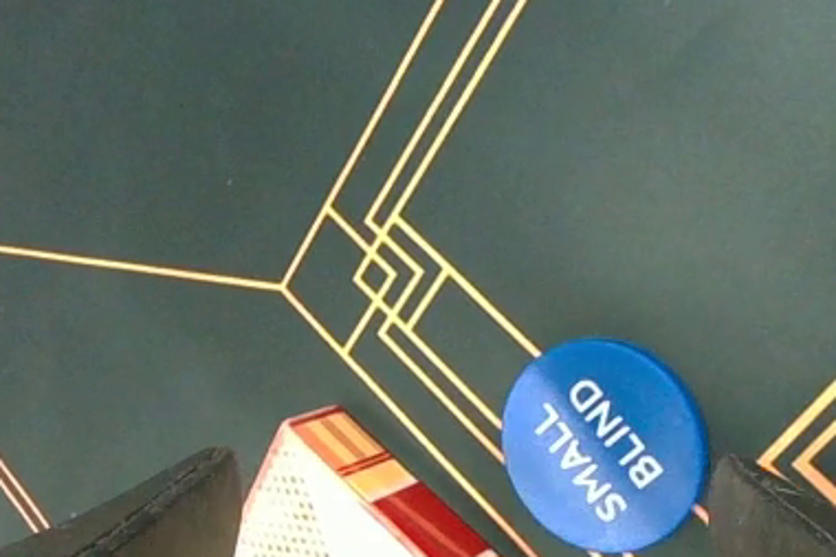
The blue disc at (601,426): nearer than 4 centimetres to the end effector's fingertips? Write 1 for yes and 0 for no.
0
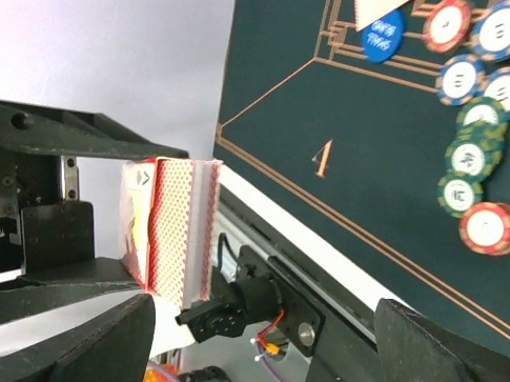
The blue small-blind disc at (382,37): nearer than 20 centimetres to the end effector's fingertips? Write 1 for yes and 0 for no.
0
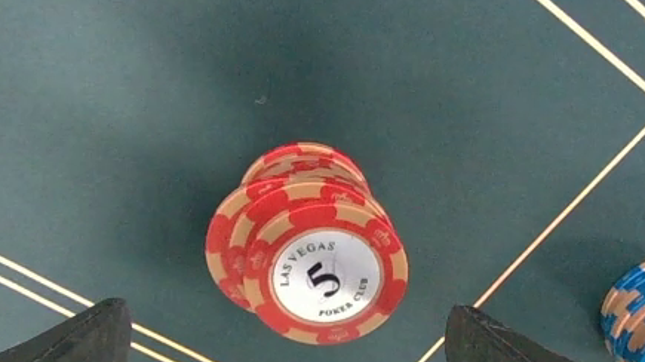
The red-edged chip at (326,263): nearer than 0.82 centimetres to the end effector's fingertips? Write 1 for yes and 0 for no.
0
